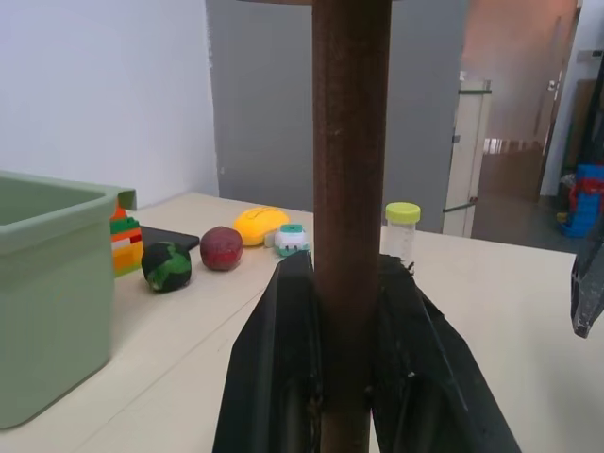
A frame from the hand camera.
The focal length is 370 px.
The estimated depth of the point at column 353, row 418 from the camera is 75 mm.
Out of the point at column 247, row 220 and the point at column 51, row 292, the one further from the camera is the point at column 247, row 220.
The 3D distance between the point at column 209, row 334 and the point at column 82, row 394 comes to 114 mm.
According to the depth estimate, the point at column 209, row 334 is 363 mm from the camera.
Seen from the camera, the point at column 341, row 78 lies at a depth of 60 mm.
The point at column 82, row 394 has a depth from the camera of 292 mm.
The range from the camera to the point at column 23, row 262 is 227 mm.
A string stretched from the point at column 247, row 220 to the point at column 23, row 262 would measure 347 mm.
